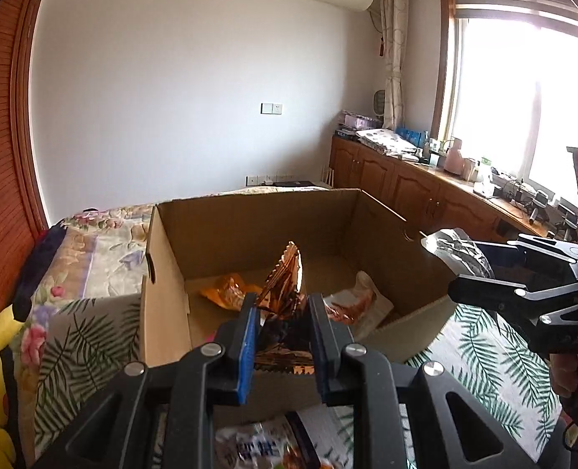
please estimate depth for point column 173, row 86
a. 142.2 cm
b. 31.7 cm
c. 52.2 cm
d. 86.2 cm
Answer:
a
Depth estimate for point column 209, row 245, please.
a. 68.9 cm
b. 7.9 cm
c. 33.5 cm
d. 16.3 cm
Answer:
c
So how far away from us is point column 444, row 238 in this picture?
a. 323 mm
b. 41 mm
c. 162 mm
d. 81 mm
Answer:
c
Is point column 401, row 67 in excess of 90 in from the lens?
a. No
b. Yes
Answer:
a
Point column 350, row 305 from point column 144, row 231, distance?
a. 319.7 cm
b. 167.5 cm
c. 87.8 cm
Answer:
c
